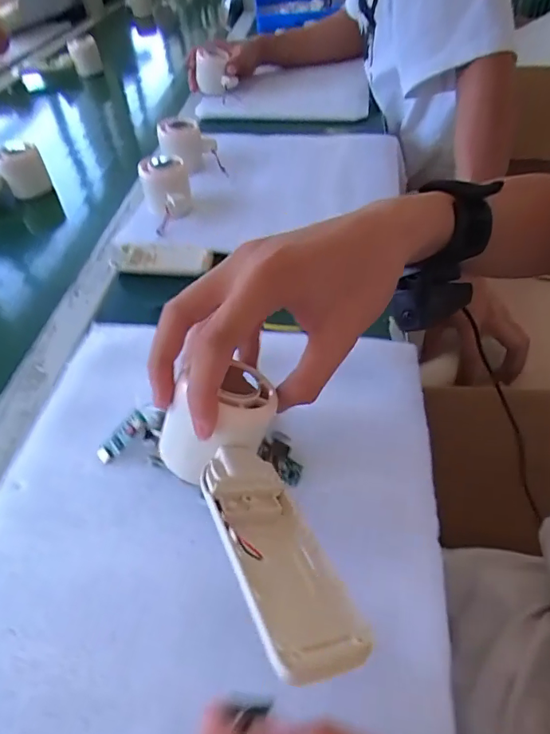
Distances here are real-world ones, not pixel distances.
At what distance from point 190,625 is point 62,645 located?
0.07 meters

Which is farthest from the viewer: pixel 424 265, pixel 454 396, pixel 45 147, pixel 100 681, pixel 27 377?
pixel 45 147

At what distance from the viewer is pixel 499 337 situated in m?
0.54

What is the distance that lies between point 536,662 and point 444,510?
17.7 cm

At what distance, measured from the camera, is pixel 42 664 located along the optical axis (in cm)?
23.7

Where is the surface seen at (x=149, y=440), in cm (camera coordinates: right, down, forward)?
(-8.4, 4.9, 31.8)

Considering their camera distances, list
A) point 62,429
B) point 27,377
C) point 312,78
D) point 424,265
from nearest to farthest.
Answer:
1. point 424,265
2. point 62,429
3. point 27,377
4. point 312,78

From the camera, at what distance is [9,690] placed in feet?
0.75

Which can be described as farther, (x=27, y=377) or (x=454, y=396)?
(x=454, y=396)

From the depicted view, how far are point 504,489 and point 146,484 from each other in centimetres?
37.1

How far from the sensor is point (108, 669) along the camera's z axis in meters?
0.23

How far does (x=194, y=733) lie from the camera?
21.4 cm

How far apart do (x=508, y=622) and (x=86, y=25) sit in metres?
1.75

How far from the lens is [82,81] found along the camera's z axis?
1.00 metres

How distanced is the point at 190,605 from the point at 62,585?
0.07 m

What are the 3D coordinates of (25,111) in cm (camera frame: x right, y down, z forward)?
(-61.1, -62.5, 116.5)

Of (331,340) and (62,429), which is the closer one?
(331,340)

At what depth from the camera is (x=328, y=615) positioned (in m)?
0.19

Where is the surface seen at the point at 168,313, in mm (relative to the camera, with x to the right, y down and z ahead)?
(-55, -27, 245)

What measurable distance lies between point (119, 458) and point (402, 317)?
0.21 m

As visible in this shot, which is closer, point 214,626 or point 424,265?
point 214,626

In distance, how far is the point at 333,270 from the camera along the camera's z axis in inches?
9.61

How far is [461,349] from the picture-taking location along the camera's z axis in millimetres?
544
